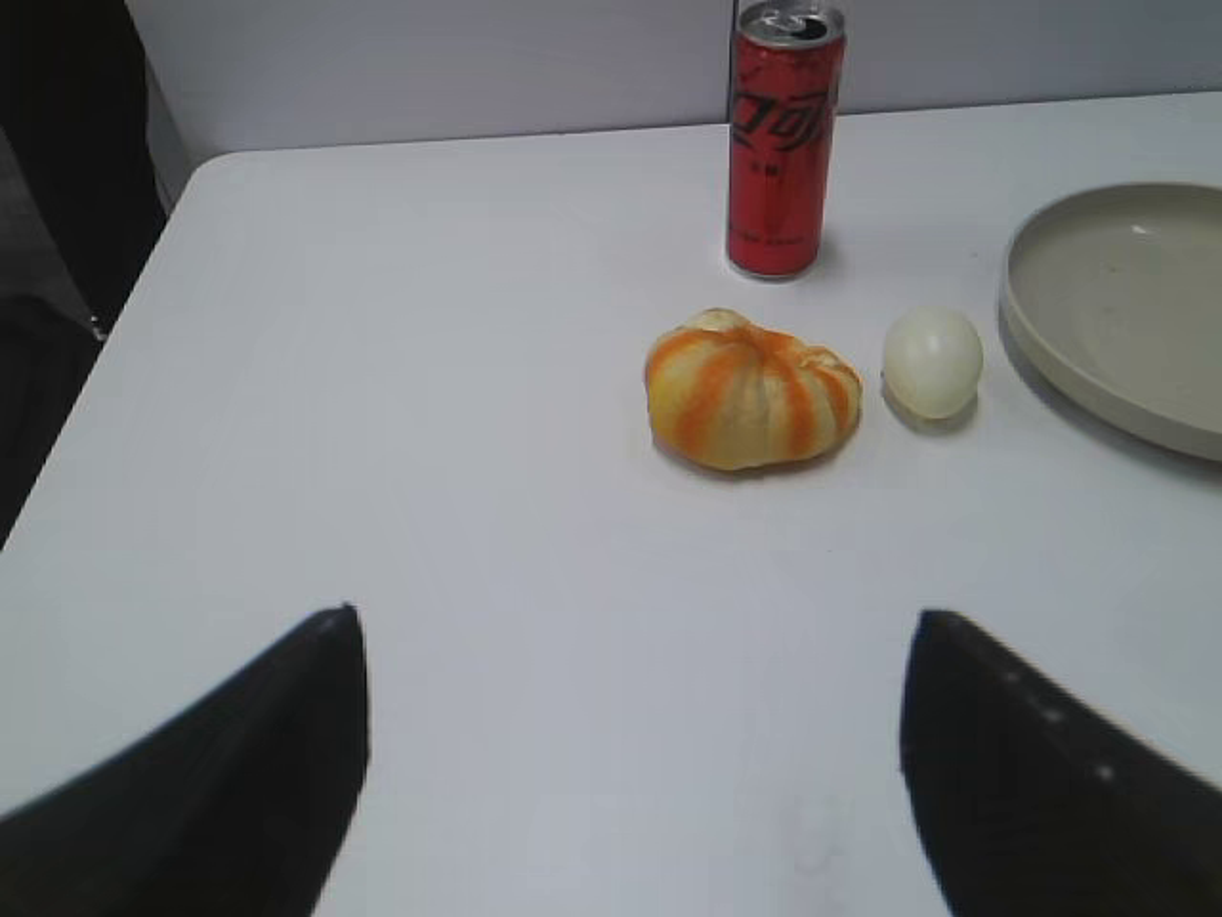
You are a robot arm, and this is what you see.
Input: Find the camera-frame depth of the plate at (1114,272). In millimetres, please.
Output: 506 mm.
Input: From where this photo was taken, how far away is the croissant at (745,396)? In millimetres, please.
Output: Its depth is about 406 mm.
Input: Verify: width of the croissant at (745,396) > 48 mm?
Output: yes
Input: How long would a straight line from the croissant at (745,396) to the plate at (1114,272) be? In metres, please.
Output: Straight line: 0.243 m.
